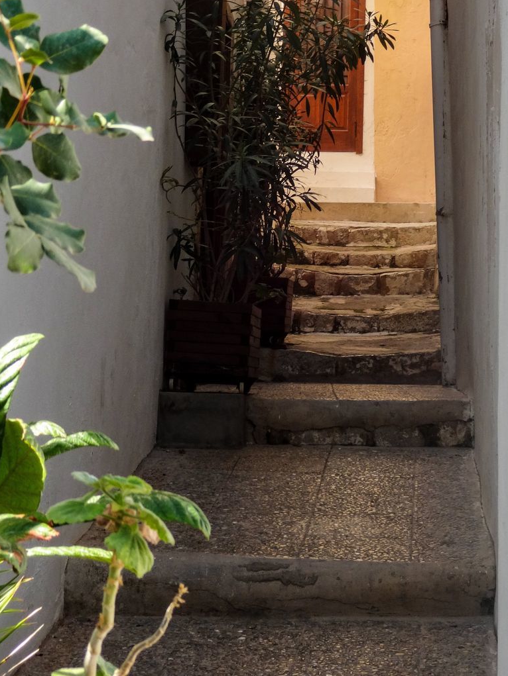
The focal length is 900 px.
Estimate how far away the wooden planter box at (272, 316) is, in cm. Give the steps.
Endpoints: (275, 276), (272, 348)
Real size ≈ 34.2 cm
Size in the image = √((275 - 272)² + (348 - 276)²) = 72 px
Depth = focal length · real size / size in the image = 900 · 34.2 / 72 = 427.5 cm
